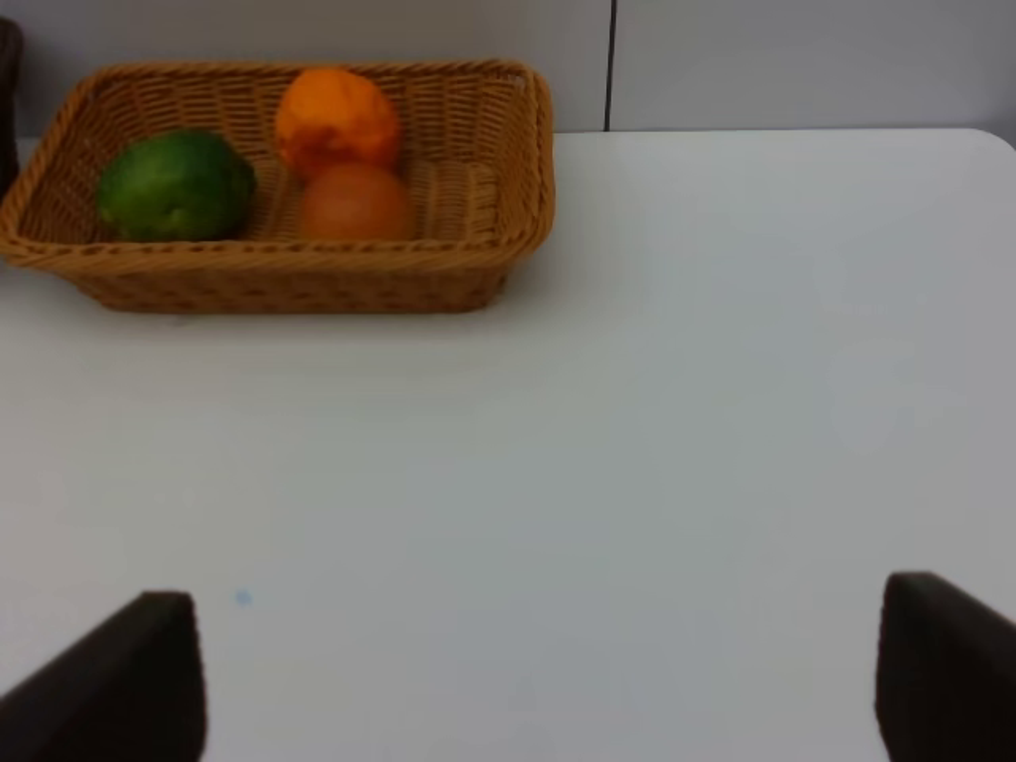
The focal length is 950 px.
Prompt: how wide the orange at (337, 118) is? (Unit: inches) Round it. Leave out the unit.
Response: 3

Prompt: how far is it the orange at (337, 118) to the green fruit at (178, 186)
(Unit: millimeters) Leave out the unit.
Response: 98

